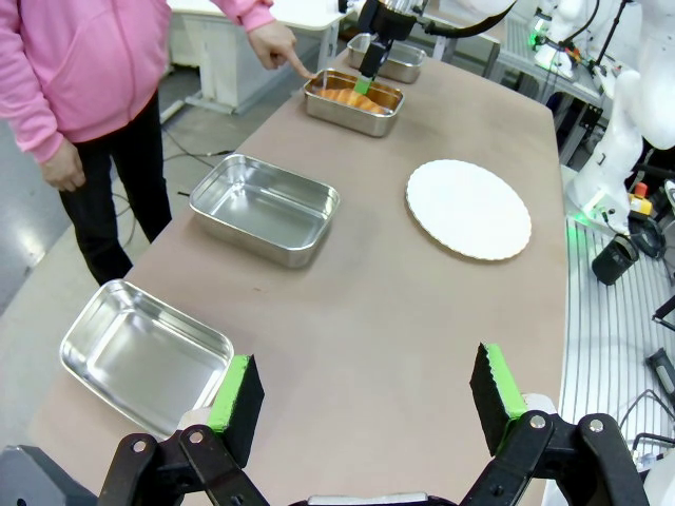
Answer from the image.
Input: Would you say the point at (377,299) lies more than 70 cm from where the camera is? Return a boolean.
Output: false
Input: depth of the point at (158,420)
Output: roughly 35.9 cm
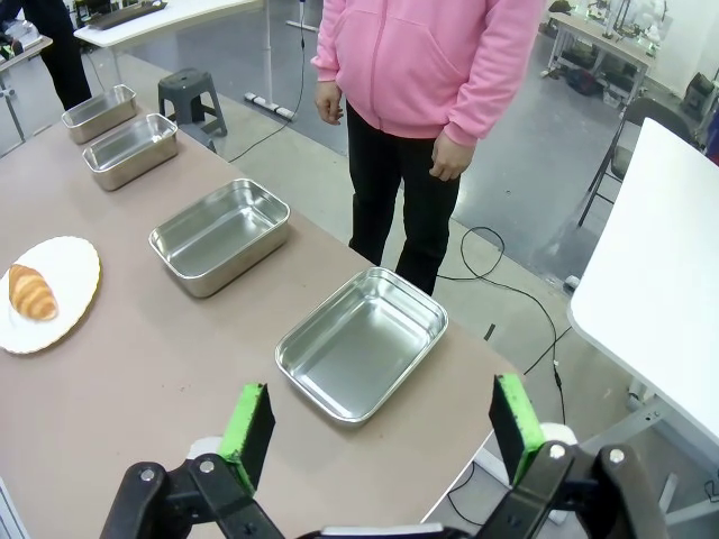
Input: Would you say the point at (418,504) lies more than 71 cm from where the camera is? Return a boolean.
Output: false
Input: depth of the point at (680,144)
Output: roughly 103.7 cm
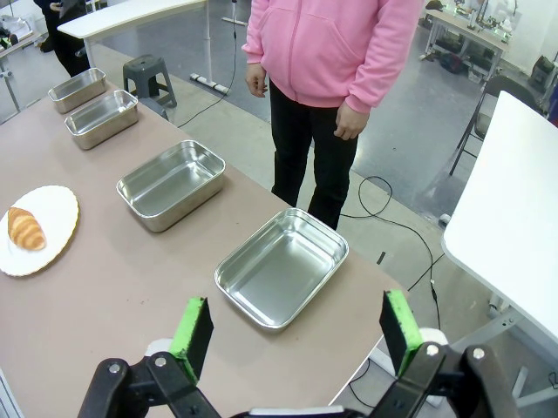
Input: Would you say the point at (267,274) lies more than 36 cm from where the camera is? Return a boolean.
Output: true
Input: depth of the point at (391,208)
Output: roughly 180.3 cm
